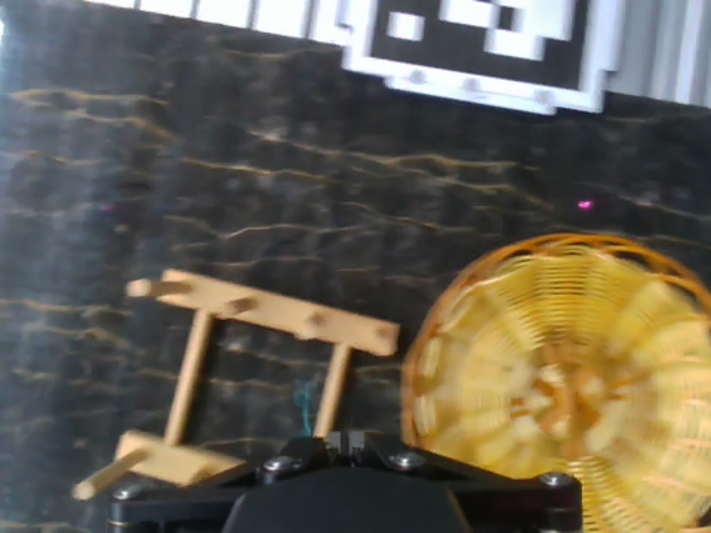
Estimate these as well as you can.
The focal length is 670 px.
The photo places pixel x=437, y=52 at a depth of 0.453 m.
The z-distance from the camera to pixel x=436, y=441 is 0.416 m.
The depth of pixel x=218, y=327 is 0.452 m.
The z-distance from the camera to pixel x=573, y=285 is 0.430 m.
In this image, the depth of pixel x=611, y=28 is roughly 0.455 m.
Pixel x=212, y=178 sits 0.455 m from the camera.
Along the camera's viewing axis, pixel x=516, y=227 is 0.454 m out.
